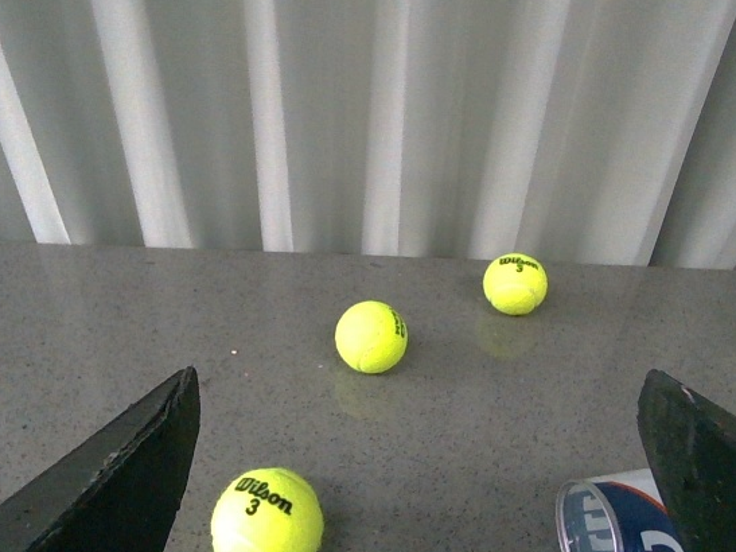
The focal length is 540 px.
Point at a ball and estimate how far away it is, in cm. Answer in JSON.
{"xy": [268, 520], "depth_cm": 30.5}
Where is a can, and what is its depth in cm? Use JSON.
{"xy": [603, 543], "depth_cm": 29.9}
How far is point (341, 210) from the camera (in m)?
0.693
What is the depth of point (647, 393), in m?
0.097
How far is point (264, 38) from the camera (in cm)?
55.6
